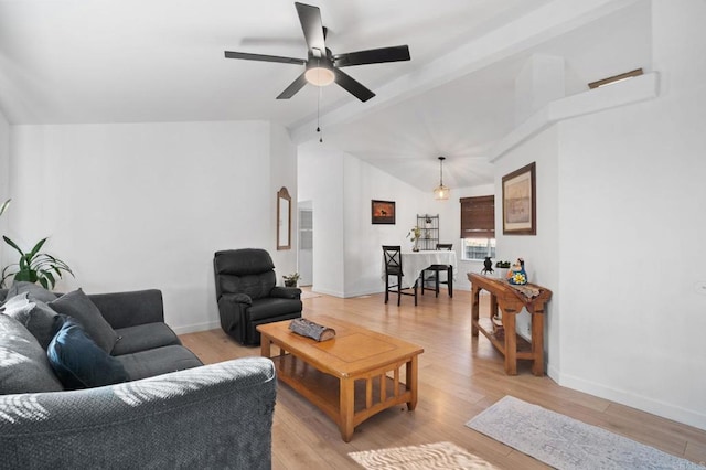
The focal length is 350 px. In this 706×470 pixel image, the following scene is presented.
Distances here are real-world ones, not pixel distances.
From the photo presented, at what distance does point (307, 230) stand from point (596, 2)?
6.60m

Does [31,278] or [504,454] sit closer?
[504,454]

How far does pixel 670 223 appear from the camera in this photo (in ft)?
7.47

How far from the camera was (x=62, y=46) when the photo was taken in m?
2.54

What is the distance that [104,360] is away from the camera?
1.35 metres

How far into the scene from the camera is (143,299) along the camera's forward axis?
117 inches

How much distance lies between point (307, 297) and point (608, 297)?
5082 mm

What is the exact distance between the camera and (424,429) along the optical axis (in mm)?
2154

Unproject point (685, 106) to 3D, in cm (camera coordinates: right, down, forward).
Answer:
(213, -82, 223)

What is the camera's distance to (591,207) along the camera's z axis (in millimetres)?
2615

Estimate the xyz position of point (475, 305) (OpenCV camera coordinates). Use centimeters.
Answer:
(142, 81, 401)

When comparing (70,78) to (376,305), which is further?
(376,305)

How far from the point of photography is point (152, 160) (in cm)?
413

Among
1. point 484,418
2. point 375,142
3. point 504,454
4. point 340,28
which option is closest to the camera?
point 504,454

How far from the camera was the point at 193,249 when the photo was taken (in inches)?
171

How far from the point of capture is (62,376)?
129 cm

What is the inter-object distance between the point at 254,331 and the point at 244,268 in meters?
0.86

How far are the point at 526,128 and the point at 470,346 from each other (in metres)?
2.25

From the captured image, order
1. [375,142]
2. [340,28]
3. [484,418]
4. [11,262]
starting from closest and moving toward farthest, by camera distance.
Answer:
[484,418], [340,28], [11,262], [375,142]

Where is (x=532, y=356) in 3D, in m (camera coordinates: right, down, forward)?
(1.52, 1.03, 2.94)

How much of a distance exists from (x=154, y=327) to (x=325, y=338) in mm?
1396

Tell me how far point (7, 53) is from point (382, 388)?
3.56 metres

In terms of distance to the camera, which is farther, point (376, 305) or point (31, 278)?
point (376, 305)
